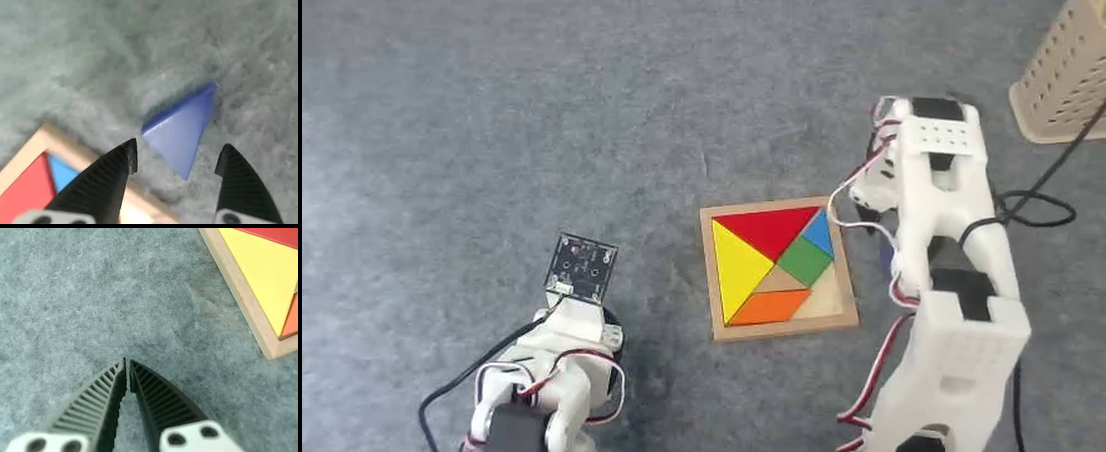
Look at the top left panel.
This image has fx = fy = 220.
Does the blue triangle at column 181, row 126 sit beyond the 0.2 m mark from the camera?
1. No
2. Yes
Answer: 1
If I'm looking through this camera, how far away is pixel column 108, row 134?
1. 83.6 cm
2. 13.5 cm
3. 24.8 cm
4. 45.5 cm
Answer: 2
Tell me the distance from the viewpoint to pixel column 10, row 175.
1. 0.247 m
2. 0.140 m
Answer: 2
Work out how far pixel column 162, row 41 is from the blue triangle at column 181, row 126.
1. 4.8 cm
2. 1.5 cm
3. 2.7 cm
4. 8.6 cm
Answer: 1
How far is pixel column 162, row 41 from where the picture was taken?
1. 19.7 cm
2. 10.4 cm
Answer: 2
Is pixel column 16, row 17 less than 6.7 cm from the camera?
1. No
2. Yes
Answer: 1
